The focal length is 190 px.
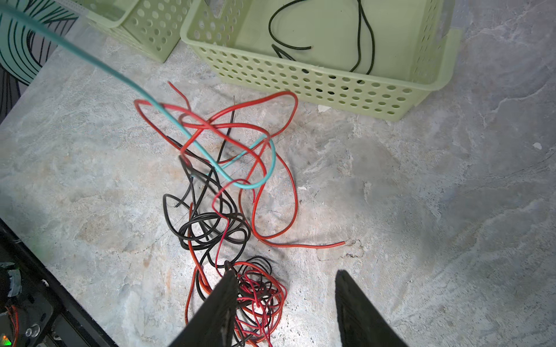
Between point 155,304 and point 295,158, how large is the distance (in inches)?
10.21

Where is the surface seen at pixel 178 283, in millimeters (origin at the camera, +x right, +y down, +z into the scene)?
(-138, 138, 257)

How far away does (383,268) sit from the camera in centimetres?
22.7

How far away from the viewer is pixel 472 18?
0.900 ft

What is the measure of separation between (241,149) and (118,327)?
274 millimetres

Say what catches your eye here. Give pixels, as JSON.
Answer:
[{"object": "red cables", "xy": [271, 126]}]

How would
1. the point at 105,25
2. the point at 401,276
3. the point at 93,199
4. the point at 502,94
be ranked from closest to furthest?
the point at 401,276 → the point at 502,94 → the point at 105,25 → the point at 93,199

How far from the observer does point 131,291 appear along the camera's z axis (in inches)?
10.42

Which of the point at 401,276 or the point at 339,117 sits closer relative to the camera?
the point at 401,276

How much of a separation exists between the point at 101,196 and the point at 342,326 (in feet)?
1.24

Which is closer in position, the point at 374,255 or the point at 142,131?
the point at 374,255

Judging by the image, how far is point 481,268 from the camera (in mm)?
213

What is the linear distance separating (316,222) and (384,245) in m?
0.08

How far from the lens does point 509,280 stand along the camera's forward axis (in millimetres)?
207

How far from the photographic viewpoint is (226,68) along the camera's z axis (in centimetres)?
27.2

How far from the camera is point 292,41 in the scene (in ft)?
1.02

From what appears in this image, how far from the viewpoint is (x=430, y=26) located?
0.24 meters

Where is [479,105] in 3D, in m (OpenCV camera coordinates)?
(0.251, -0.079, 0.248)
